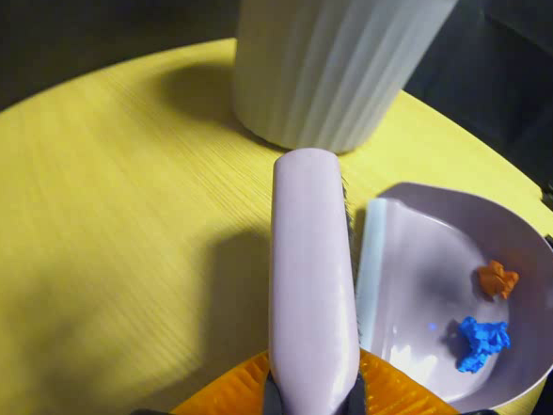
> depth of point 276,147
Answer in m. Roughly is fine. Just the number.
0.27
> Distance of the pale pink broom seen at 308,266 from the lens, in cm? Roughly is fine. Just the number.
12
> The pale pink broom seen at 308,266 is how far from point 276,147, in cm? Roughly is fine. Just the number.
17
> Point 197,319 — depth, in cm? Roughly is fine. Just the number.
17
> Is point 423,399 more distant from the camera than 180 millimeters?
Nope.
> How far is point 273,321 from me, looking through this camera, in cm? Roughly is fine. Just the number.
11
